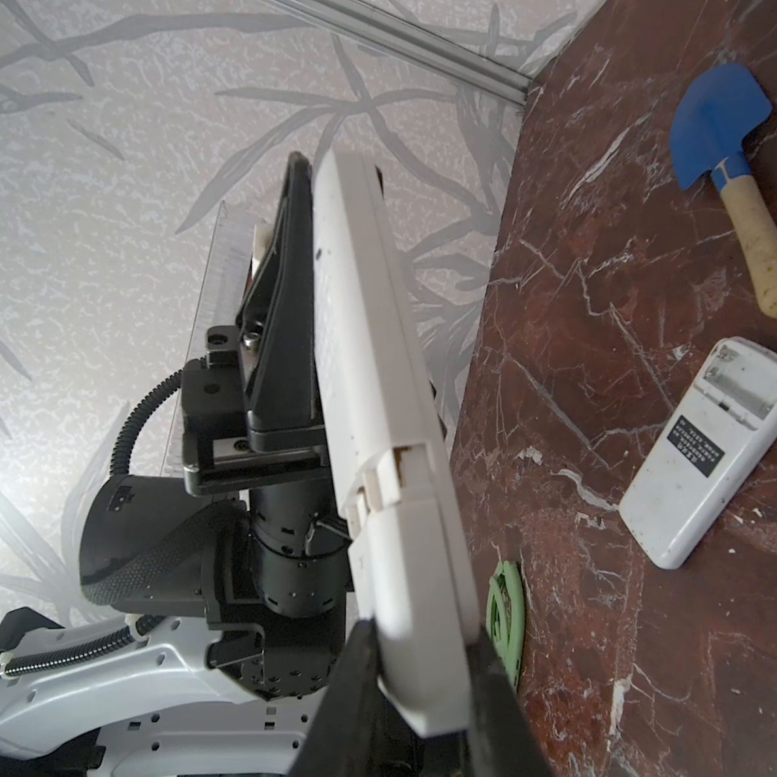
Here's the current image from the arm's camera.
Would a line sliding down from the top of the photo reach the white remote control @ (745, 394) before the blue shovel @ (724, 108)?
No.
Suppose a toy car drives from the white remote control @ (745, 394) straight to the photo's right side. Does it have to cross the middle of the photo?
No.
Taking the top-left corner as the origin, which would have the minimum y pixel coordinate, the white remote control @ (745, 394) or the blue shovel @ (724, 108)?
The blue shovel.
